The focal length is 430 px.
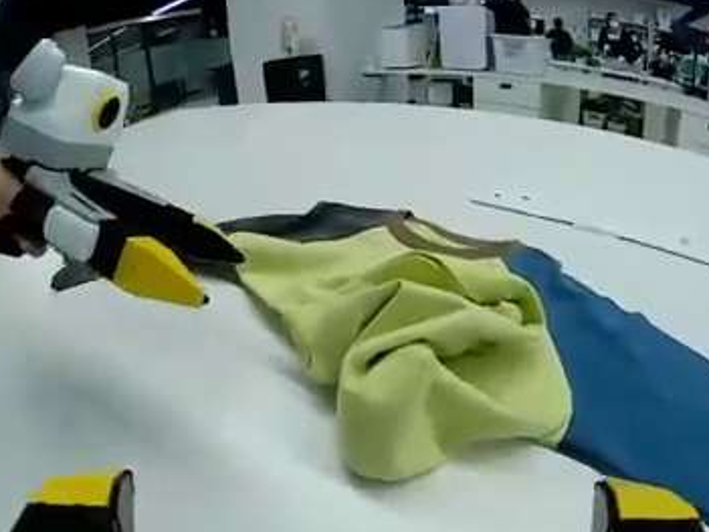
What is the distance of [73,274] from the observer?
0.404 m

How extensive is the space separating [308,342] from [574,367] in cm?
16.7

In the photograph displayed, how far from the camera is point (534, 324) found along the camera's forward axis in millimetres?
248

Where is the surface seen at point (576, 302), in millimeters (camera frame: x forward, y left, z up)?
(294, -169, -27)

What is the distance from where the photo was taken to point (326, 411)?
0.225 metres

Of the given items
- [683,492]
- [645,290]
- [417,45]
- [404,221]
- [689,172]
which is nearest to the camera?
[683,492]

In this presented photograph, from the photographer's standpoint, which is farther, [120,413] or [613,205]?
[613,205]

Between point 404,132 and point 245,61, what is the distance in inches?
105.55

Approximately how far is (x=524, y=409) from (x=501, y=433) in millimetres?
30

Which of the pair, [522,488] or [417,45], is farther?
[417,45]

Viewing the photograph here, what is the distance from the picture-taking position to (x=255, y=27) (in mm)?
2743

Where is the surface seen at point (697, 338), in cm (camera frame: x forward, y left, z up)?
(24.4, -26.1, -5.3)

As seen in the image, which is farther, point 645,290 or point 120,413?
point 645,290

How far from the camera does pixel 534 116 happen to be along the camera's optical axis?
2064 millimetres

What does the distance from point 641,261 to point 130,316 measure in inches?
18.35

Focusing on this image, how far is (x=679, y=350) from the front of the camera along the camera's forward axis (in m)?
0.234

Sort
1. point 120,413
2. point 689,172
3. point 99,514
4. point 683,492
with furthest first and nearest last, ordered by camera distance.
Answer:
1. point 689,172
2. point 120,413
3. point 683,492
4. point 99,514

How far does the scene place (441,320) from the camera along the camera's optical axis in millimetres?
207

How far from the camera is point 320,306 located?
259 mm

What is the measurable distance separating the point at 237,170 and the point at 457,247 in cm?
42.8

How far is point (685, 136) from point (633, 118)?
2.849 metres

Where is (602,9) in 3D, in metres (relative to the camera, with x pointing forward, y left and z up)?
(4.161, -3.241, 3.399)

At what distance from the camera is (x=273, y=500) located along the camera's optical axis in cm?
17.8
